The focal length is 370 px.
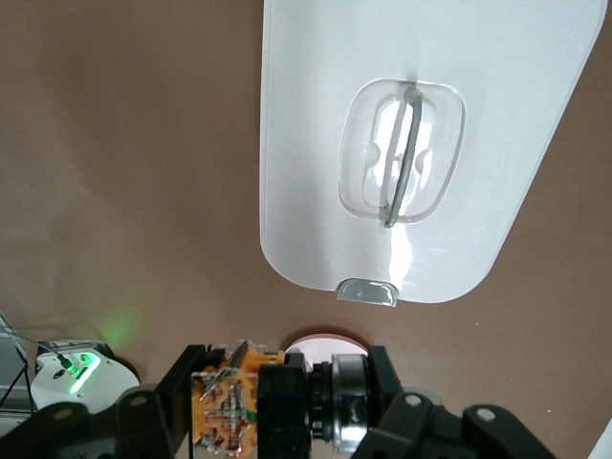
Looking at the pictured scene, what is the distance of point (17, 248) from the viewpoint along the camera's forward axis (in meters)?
0.619

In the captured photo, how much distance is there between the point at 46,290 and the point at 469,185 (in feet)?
2.368

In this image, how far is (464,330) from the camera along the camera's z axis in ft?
2.038

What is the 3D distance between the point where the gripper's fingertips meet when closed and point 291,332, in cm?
51.2

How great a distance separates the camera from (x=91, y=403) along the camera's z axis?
2.400 feet

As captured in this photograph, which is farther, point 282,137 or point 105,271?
point 105,271

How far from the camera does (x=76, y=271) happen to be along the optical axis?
2.076ft

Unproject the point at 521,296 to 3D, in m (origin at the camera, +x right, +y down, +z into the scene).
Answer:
(0.330, 0.098, 0.572)

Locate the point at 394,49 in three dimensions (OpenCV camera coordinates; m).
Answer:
(0.062, -0.135, 0.269)

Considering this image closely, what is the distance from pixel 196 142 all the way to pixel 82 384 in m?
0.565

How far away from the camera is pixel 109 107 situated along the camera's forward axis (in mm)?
473

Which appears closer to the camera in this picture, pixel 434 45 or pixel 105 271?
pixel 434 45

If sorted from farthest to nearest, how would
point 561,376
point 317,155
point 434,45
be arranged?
point 561,376 → point 317,155 → point 434,45

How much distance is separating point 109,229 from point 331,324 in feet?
1.290

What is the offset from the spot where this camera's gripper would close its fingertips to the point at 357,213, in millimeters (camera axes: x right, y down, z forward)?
(56, -81, 185)

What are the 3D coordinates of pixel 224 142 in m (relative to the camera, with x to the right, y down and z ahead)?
(-0.111, -0.120, 0.483)

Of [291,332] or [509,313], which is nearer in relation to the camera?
[509,313]

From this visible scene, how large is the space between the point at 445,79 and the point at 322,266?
0.203m

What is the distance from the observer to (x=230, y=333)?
2.228 ft

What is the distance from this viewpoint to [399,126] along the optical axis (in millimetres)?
300

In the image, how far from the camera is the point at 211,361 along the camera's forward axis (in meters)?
0.144

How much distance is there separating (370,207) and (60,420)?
28.5 centimetres

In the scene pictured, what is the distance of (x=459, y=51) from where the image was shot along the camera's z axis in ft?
0.872

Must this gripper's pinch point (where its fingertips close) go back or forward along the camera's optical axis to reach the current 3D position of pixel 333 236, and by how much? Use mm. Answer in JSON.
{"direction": "forward", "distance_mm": 199}

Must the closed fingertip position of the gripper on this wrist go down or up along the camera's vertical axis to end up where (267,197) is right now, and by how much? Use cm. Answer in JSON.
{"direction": "up", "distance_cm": 9.6}

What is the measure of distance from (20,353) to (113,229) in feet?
1.463

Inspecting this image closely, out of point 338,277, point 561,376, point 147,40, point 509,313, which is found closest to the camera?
point 338,277
